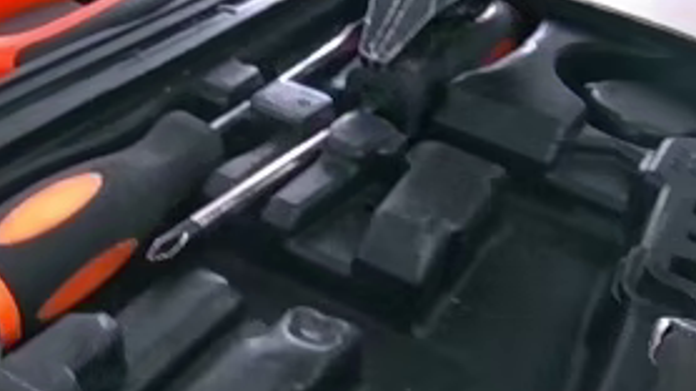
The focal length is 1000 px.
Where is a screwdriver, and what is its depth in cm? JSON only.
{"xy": [58, 241], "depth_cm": 19.3}
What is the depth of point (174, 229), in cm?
21.9
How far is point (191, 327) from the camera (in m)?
0.195
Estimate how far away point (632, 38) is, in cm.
30.2
